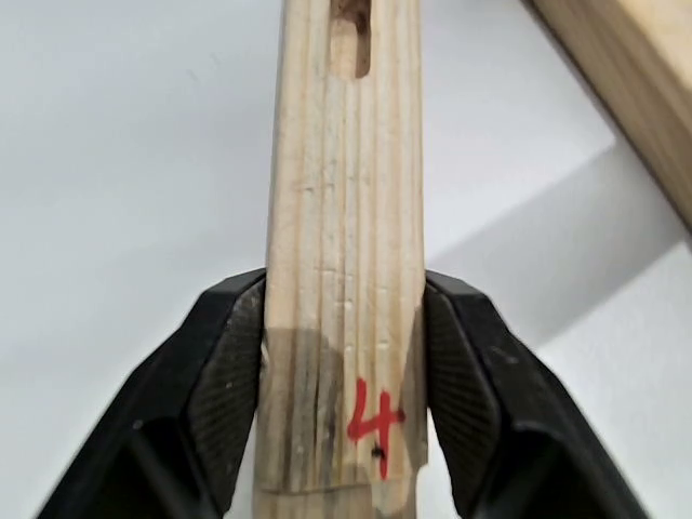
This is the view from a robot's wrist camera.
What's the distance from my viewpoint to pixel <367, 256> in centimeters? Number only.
8.1
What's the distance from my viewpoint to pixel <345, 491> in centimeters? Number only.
7.2
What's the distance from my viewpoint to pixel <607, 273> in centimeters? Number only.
11.2
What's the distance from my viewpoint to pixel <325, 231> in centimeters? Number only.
8.1
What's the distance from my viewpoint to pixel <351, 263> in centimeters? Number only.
8.0
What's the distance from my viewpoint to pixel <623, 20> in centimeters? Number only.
11.2
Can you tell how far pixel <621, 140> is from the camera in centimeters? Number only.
12.4
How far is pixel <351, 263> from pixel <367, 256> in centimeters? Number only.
0.4
